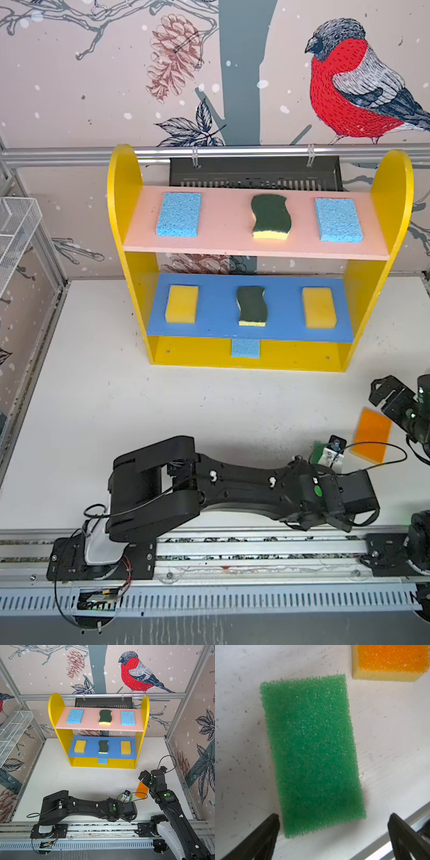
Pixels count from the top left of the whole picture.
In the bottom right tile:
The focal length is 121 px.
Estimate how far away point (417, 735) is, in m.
0.128
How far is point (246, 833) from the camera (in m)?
0.107
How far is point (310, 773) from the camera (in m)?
0.094
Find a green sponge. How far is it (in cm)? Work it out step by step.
Location: (312, 754)
Edges: (273, 760), (355, 748)
Span in the image = sqrt((355 - 273)^2 + (760 - 748)^2) = 83 px
Physical span: about 6.5 cm
Depth = focal length * physical span / span in the image = 121 * 6.5 / 83 = 9.5 cm
